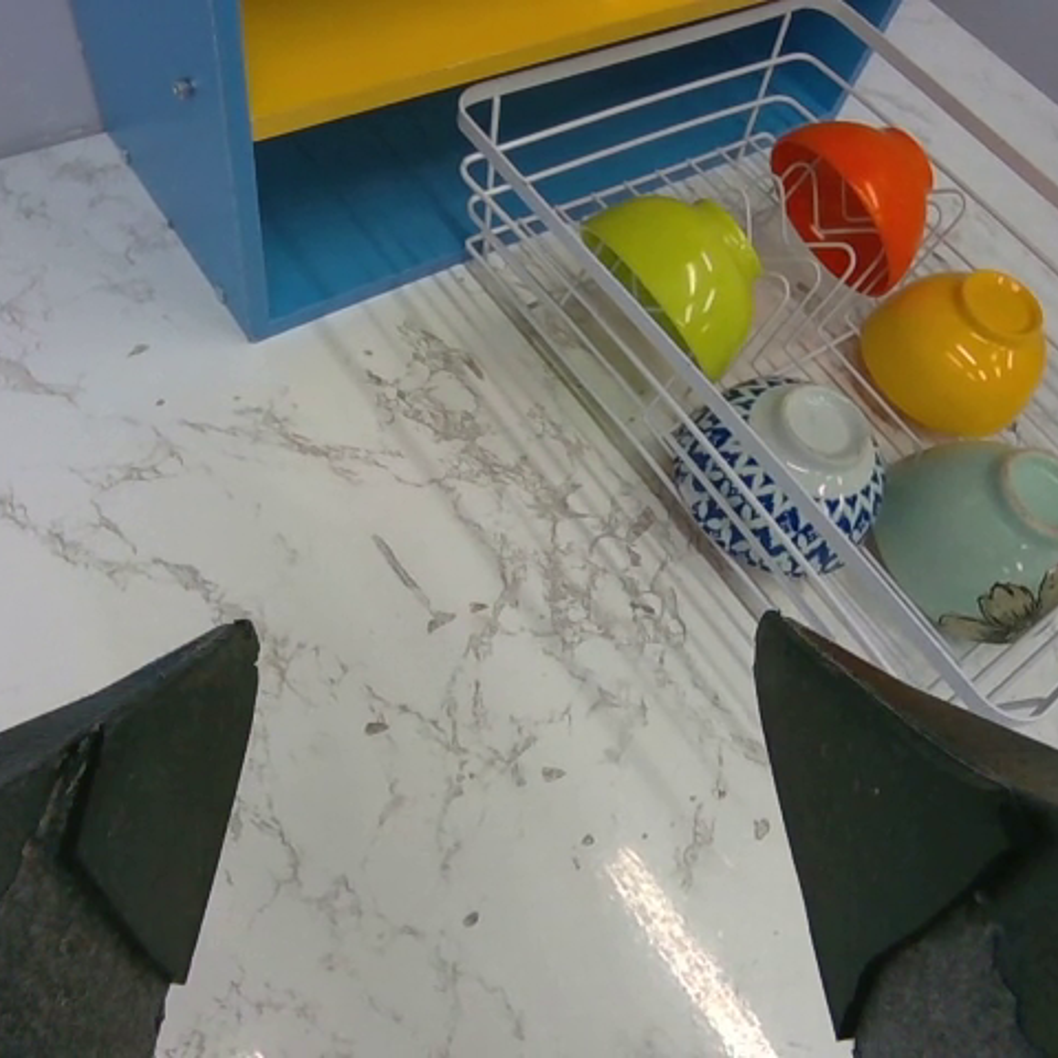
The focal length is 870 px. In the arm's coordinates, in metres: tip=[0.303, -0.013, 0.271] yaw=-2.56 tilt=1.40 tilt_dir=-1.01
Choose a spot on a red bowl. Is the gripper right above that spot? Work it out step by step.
Red bowl: pixel (856, 181)
Spot straight below the gripper: (429, 870)
Error right in the image ≈ 0.211 m
Error up in the image ≈ 0.339 m
Image right, in the arm's axes = (cos(yaw), sin(yaw)) = (cos(-2.56), sin(-2.56)) = (-0.836, -0.549)
Image up, in the arm's axes = (-sin(yaw), cos(yaw)) = (0.549, -0.836)
Move = error right × image right + error up × image up = 0.211 × (-0.836, -0.549) + 0.339 × (0.549, -0.836) = (0.010, -0.399) m
Goal = tip + move = (0.303, -0.013) + (0.010, -0.399) = (0.313, -0.412) m
Distance to move = √(0.010² + (-0.399)²) = 0.399 m
Lined up (within 0.02 m)? 0.399 ≥ 0.02, so no
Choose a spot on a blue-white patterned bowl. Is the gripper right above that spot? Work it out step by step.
Blue-white patterned bowl: pixel (812, 424)
Spot straight below the gripper: (429, 870)
Error right in the image ≈ 0.178 m
Error up in the image ≈ 0.201 m
Image right, in the arm's axes = (cos(yaw), sin(yaw)) = (cos(-2.56), sin(-2.56)) = (-0.836, -0.549)
Image up, in the arm's axes = (-sin(yaw), cos(yaw)) = (0.549, -0.836)
Move = error right × image right + error up × image up = 0.178 × (-0.836, -0.549) + 0.201 × (0.549, -0.836) = (-0.038, -0.266) m
Goal = tip + move = (0.303, -0.013) + (-0.038, -0.266) = (0.265, -0.279) m
Distance to move = √((-0.038)² + (-0.266)²) = 0.269 m
Lined up (within 0.02 m)? 0.269 ≥ 0.02, so no
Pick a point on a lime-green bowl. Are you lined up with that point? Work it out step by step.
Lime-green bowl: pixel (684, 254)
Spot straight below the gripper: (429, 870)
Error right in the image ≈ 0.107 m
Error up in the image ≈ 0.270 m
Image right, in the arm's axes = (cos(yaw), sin(yaw)) = (cos(-2.56), sin(-2.56)) = (-0.836, -0.549)
Image up, in the arm's axes = (-sin(yaw), cos(yaw)) = (0.549, -0.836)
Move = error right × image right + error up × image up = 0.107 × (-0.836, -0.549) + 0.270 × (0.549, -0.836) = (0.059, -0.284) m
Goal = tip + move = (0.303, -0.013) + (0.059, -0.284) = (0.362, -0.297) m
Distance to move = √(0.059² + (-0.284)²) = 0.290 m
Lined up (within 0.02 m)? 0.290 ≥ 0.02, so no
